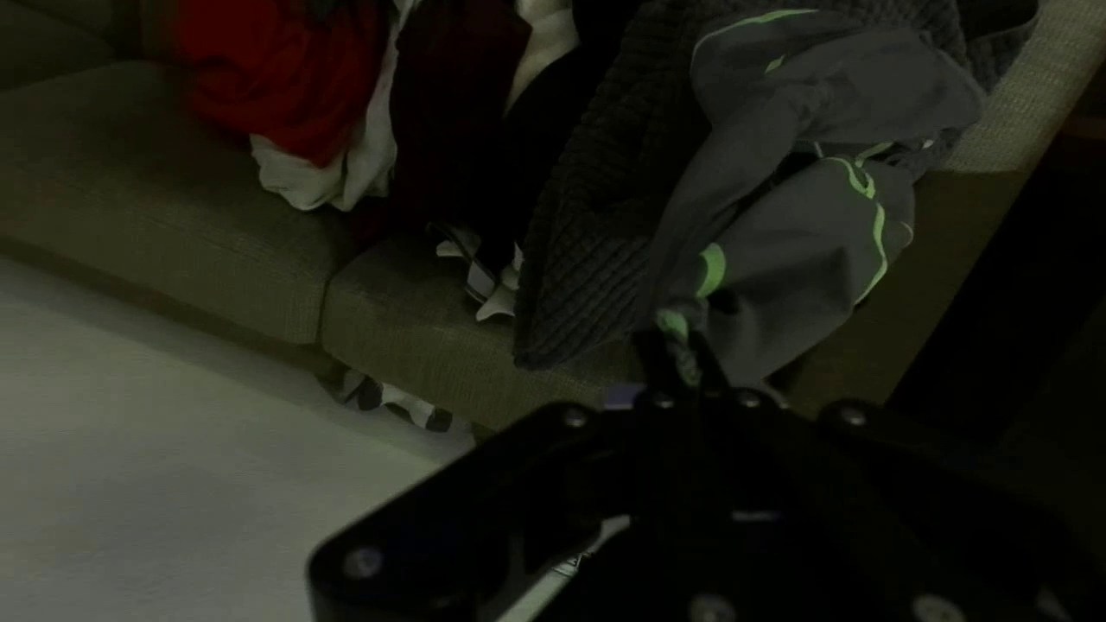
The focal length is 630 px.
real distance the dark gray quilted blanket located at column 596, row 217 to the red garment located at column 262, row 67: 20.7in
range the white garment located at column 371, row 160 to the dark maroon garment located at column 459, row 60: 7.6in
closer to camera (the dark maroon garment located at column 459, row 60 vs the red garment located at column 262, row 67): the dark maroon garment
